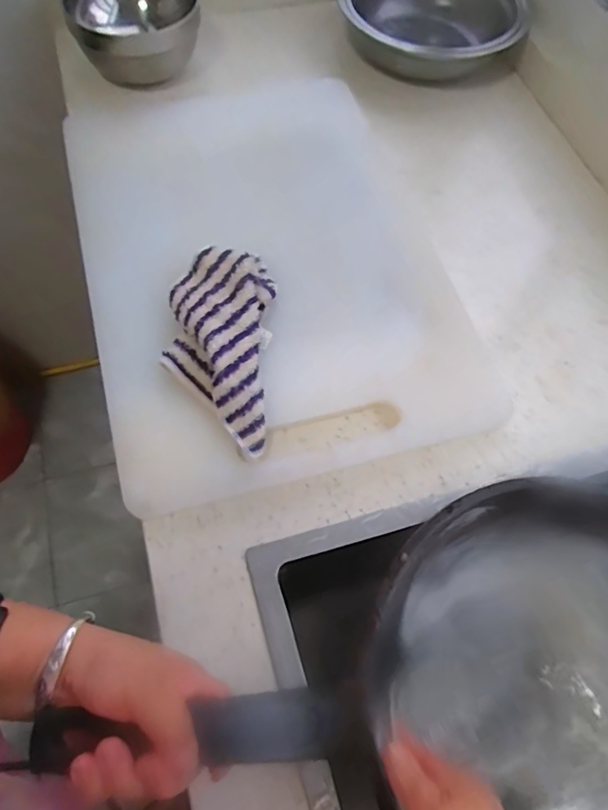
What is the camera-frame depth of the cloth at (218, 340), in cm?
45.5
